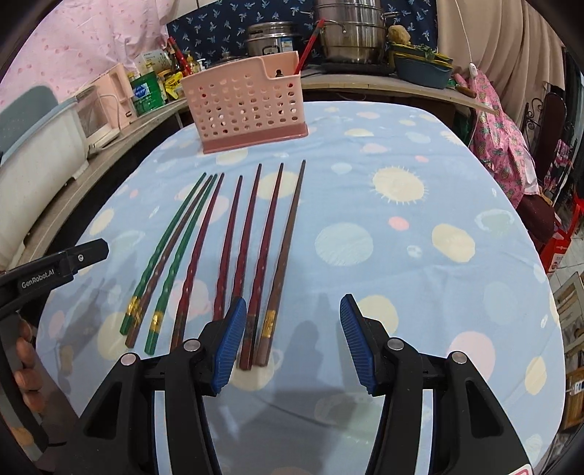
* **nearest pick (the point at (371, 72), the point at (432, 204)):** point at (432, 204)
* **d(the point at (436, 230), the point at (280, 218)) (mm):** 151
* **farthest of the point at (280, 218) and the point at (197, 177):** point at (197, 177)
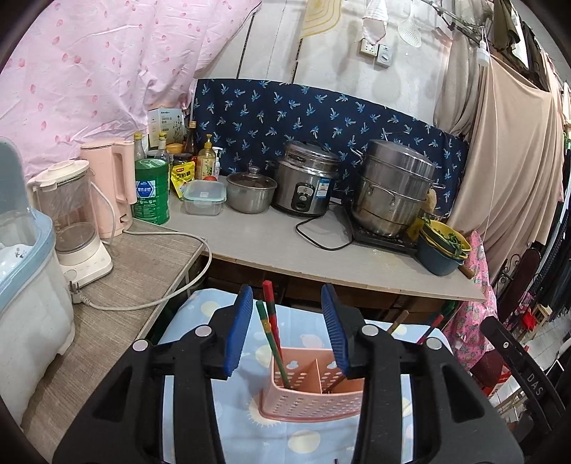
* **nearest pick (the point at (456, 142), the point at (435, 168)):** point at (435, 168)
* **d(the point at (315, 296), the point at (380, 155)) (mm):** 522
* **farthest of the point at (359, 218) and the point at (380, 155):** point at (359, 218)
